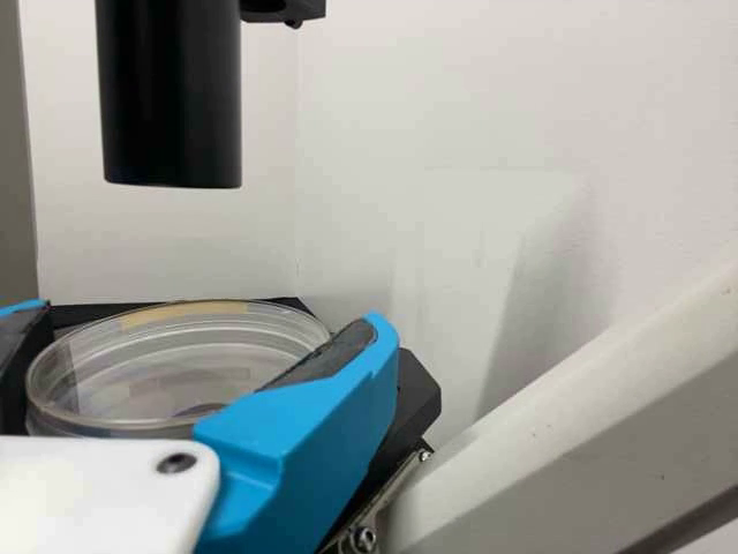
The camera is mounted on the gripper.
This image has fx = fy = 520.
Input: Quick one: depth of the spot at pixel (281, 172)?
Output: ~1.014 meters.
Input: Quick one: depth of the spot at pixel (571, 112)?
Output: ~0.316 meters.
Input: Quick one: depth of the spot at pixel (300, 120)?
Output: ~0.975 meters.
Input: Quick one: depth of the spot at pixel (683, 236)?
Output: ~0.251 meters.
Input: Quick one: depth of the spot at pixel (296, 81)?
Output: ~0.979 meters.
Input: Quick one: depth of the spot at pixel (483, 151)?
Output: ~0.406 meters.
